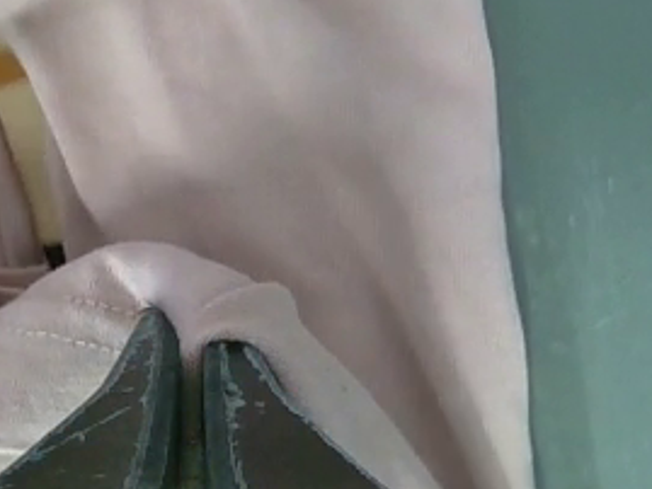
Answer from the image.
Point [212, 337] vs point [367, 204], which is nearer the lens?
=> Should be point [212, 337].
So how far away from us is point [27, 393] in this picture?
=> 15.8 centimetres, roughly.
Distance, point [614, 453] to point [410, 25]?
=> Somewhere around 9.3 centimetres.
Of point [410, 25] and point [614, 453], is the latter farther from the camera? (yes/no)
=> Yes.
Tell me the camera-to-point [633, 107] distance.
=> It's 15.8 centimetres away.
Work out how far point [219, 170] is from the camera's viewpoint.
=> Approximately 17.4 centimetres.
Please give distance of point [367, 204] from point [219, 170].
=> My estimate is 2.8 centimetres.
